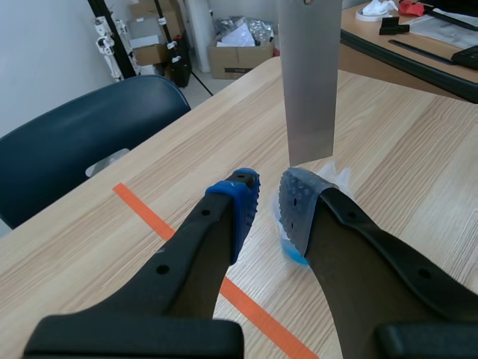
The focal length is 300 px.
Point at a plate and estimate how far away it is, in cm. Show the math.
Location: (308, 81)
Edges: (283, 83), (337, 83)
Span in the image = 337 - 283 = 54 px
Actual span: about 4.6 cm
Distance from the camera = focal length * actual span / span in the image = 300 * 4.6 / 54 = 25.6 cm
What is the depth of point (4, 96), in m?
1.38
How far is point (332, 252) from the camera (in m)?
0.11
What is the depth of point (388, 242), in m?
0.09
